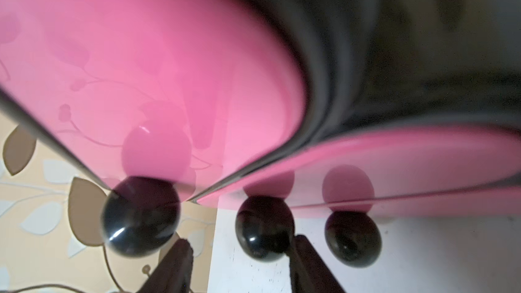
the round black knob located at column 265, row 225 left/right of gripper: right
